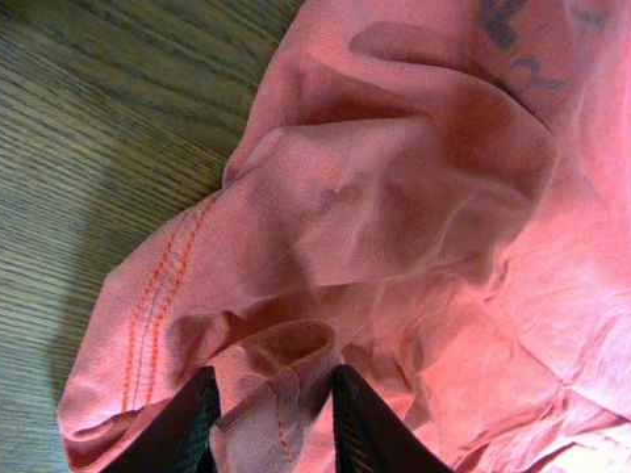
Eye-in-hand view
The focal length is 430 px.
Prompt: How far is the red fabric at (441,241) beyond where the jaws currently end, along the gripper axis?
Response: 3.0 inches.

Prompt: is it lined up with the red fabric within 1.2 inches or not
True or false?
Response: False.

